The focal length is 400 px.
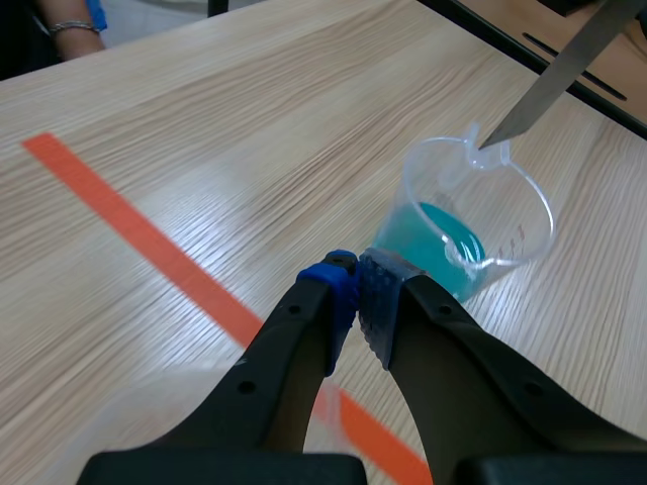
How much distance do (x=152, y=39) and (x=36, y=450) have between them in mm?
346

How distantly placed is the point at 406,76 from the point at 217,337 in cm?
36.6

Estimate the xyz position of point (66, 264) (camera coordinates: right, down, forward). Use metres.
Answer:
(-0.152, 0.008, 0.229)

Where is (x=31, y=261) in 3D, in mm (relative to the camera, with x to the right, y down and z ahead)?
(-169, 6, 225)

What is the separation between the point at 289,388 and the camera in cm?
6.9

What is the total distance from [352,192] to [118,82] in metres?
0.212

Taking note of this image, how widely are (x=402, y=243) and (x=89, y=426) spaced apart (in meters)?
0.189

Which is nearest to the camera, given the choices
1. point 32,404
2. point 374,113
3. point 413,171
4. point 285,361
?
point 285,361

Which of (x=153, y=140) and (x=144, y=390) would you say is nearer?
(x=144, y=390)

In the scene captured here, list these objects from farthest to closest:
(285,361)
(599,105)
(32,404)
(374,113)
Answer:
(599,105) > (374,113) > (32,404) > (285,361)

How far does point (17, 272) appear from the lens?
21.9cm

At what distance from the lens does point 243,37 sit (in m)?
0.408

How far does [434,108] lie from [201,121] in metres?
0.245

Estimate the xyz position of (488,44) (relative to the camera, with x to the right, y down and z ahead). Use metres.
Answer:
(0.227, -0.289, 0.553)

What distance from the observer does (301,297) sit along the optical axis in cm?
9.3

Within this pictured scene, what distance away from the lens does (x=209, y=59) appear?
0.373m

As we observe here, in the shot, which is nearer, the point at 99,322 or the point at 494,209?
the point at 99,322

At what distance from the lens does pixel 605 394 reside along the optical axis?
0.277m

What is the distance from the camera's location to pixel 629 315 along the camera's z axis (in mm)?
327

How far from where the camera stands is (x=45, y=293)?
8.56 inches

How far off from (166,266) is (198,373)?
0.233ft

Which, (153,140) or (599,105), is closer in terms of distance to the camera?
(153,140)

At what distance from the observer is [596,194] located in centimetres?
41.4
